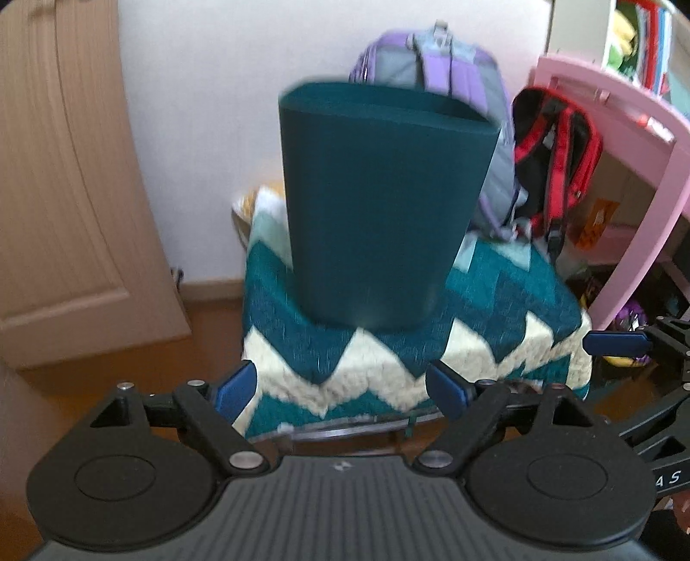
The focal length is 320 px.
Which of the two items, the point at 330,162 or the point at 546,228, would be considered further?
the point at 546,228

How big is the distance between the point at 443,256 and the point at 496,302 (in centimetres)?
21.1

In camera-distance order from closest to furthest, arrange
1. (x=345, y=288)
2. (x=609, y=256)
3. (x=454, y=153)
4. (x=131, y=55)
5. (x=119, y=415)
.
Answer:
(x=119, y=415)
(x=454, y=153)
(x=345, y=288)
(x=131, y=55)
(x=609, y=256)

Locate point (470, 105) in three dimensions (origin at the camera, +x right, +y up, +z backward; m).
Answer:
(0.163, 0.231, -0.340)

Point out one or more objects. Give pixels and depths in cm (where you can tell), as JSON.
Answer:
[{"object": "pink desk", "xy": [625, 142]}, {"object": "dark teal trash bin", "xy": [380, 207], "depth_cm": 29.7}]

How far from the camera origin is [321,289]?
15.43 inches

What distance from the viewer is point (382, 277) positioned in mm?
365

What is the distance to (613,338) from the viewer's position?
16.7 centimetres

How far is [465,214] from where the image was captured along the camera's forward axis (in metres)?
0.314

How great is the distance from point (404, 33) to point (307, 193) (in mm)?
466

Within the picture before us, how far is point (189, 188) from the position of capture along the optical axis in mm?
704

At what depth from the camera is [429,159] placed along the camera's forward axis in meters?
0.255

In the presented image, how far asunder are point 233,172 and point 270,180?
0.303ft

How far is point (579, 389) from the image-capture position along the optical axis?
21.64 inches

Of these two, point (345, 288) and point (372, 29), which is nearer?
point (345, 288)

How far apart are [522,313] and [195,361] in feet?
2.601

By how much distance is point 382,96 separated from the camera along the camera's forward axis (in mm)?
401

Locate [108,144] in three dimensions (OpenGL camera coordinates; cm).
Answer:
(-43.9, 27.2, -45.2)
